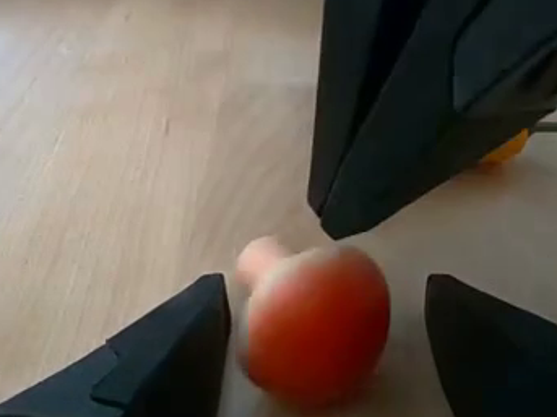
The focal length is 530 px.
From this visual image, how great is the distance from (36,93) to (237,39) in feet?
0.21

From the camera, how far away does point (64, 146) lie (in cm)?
14.0

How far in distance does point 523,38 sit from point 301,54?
11.9 cm

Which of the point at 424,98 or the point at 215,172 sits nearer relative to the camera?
the point at 424,98

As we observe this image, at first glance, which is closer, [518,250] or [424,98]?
[424,98]

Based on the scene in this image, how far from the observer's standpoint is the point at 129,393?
6.1 cm

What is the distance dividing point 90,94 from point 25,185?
3.7cm

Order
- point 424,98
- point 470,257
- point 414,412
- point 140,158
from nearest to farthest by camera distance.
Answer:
point 424,98 < point 414,412 < point 470,257 < point 140,158

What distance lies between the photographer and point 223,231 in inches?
4.77

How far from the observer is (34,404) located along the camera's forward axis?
2.29 inches

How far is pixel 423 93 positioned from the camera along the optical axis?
2.59 inches

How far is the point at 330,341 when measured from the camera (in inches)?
3.27

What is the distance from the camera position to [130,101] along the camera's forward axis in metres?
0.15

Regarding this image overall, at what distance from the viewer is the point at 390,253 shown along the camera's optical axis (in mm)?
117

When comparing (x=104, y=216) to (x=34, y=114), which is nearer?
(x=104, y=216)

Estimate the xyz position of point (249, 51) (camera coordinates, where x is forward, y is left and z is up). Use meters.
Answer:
(0.168, 0.009, 0.050)

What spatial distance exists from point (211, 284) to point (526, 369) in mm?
56

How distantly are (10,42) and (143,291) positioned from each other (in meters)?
0.11

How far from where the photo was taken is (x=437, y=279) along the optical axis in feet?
0.34

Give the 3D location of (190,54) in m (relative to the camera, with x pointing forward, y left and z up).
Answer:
(0.167, 0.028, 0.049)

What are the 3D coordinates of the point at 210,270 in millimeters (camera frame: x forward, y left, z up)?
(115, 15, -13)

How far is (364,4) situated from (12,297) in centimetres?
9.1

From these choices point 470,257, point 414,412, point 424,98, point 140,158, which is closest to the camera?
point 424,98
